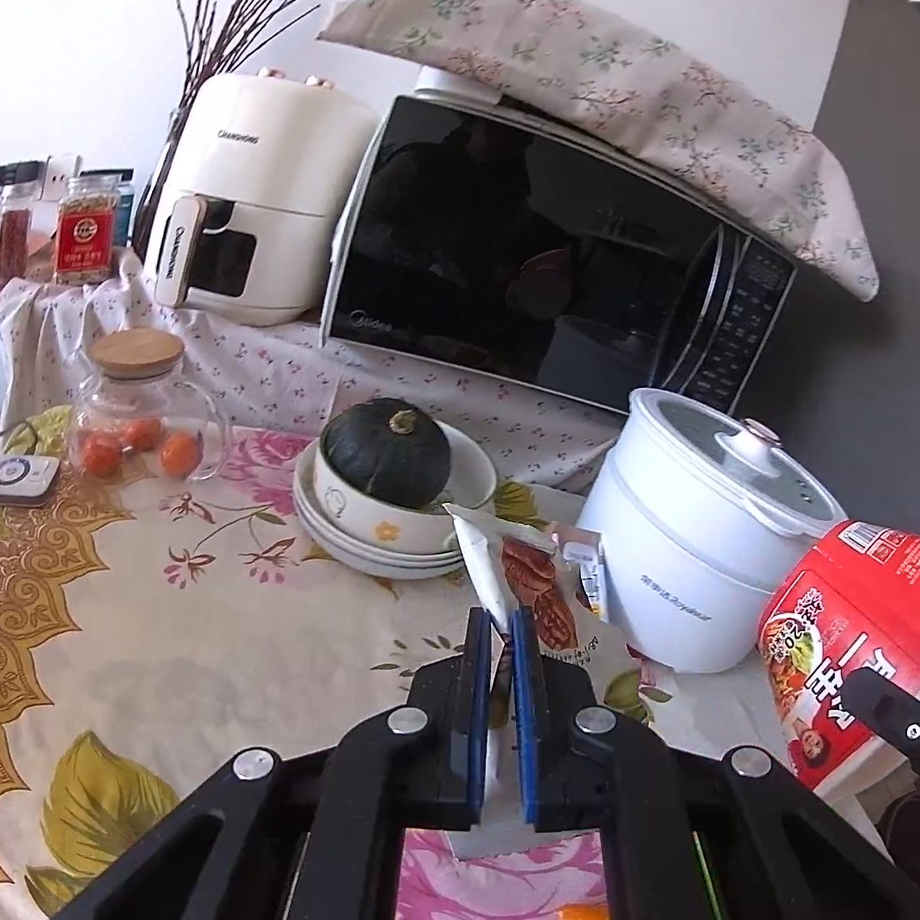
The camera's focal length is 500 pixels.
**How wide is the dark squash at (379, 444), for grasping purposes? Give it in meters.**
0.104 meters

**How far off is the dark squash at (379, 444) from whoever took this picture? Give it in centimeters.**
35.9 centimeters

